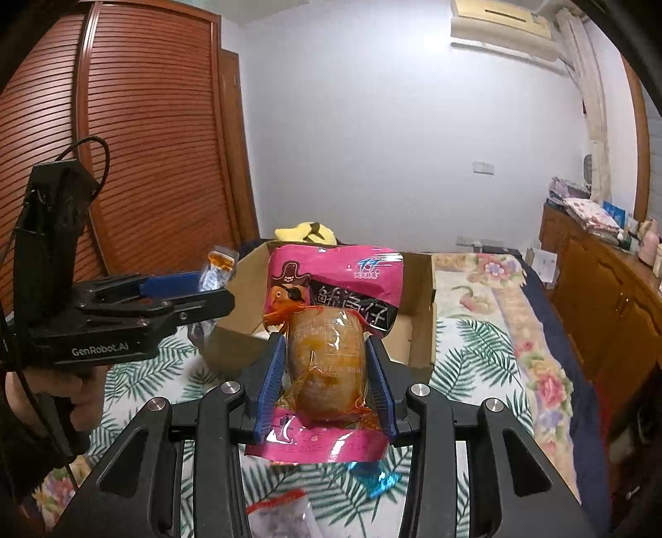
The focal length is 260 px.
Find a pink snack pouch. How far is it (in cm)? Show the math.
Location: (357, 277)
Edge pixels: (267, 285), (401, 292)
Span in pixels = √((401 - 267)² + (292 - 285)²) = 134 px
True span ≈ 7.1 cm
Depth = focal length × true span / span in pixels = 260 × 7.1 / 134 = 13.8 cm
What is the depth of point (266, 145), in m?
2.020
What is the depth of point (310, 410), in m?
0.091
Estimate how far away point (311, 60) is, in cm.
151.1
